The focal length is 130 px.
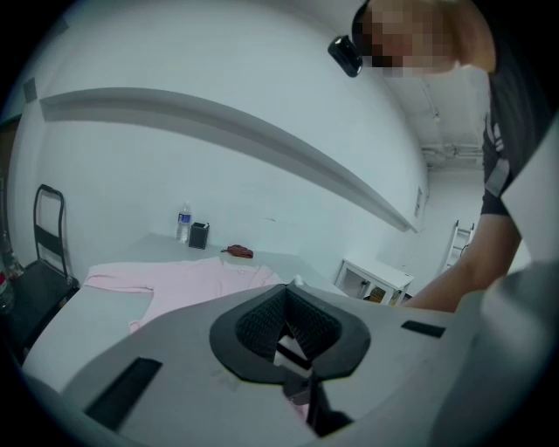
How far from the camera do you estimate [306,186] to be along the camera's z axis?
0.917m

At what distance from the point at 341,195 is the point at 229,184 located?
2.964ft

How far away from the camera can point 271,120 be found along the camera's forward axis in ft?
1.899

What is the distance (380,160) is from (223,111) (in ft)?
4.361

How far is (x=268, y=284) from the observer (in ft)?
1.757

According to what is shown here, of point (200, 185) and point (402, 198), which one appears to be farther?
point (402, 198)

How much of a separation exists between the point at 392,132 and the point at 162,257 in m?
2.233

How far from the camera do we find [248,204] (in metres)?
0.784

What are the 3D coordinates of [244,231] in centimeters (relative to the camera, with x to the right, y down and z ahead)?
(-23.9, 5.9, 80.8)

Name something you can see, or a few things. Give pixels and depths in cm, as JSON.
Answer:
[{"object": "garment", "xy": [175, 278], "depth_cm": 35.9}]

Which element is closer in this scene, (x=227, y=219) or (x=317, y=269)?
(x=227, y=219)

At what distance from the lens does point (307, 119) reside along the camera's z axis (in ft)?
2.143

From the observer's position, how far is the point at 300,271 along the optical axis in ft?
2.426

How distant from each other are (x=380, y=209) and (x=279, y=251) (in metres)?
1.367

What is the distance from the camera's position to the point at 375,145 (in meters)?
0.950

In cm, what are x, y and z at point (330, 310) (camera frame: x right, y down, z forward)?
(2.9, 5.3, 6.8)

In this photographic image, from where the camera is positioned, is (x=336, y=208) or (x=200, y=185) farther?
(x=336, y=208)

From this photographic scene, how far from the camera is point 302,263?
87.8 centimetres
